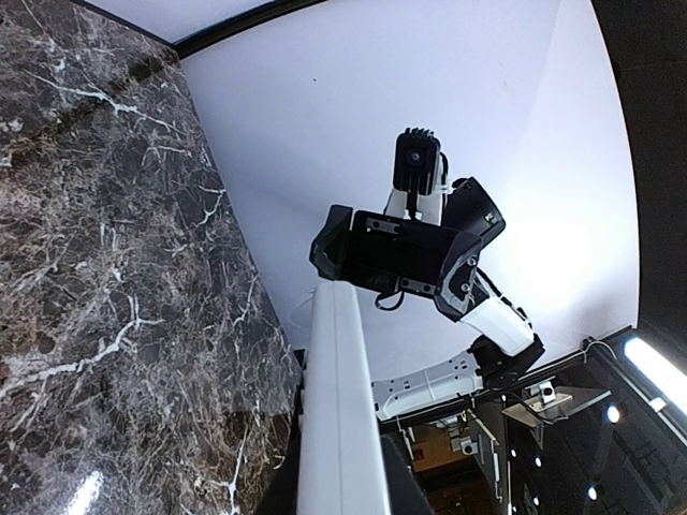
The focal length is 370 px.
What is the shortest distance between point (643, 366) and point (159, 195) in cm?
98.4

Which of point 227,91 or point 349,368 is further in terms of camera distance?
point 227,91

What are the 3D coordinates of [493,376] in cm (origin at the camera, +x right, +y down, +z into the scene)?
(26.3, 19.4, 55.2)

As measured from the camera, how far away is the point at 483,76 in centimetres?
65.7

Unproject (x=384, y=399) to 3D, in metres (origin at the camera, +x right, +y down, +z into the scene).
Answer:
(0.087, 0.244, 0.606)

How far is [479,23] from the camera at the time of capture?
0.623 meters

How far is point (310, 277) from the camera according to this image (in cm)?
79.0

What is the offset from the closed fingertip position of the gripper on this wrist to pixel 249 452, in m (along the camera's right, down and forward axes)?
(-0.113, 0.197, 0.333)

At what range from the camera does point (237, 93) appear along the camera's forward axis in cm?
67.9

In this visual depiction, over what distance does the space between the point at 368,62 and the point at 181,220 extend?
476 mm

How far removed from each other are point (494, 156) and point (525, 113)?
0.124m

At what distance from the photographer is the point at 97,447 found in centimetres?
20.7

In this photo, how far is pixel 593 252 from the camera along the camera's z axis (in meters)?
0.760

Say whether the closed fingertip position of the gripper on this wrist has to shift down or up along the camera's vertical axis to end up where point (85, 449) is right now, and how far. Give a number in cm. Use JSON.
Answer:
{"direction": "down", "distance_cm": 8.0}

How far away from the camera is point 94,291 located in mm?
265

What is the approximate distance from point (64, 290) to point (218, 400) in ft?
0.784

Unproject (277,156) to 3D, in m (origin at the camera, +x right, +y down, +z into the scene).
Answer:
(-0.114, -0.206, 0.712)

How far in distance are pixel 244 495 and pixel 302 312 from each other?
47.1 cm

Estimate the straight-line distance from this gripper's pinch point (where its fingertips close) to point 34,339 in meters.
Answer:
0.227

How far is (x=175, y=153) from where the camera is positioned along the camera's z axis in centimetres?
49.1

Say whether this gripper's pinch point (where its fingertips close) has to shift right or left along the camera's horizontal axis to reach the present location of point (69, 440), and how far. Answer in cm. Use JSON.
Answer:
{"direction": "left", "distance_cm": 18.4}

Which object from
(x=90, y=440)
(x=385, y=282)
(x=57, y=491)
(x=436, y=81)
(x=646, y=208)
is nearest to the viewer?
(x=57, y=491)

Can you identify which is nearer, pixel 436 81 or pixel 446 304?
pixel 446 304

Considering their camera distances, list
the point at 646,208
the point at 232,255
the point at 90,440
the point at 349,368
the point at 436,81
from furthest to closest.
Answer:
the point at 646,208 > the point at 436,81 > the point at 232,255 > the point at 90,440 > the point at 349,368

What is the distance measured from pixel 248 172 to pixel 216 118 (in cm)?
13.3

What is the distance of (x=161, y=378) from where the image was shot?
31.9 centimetres
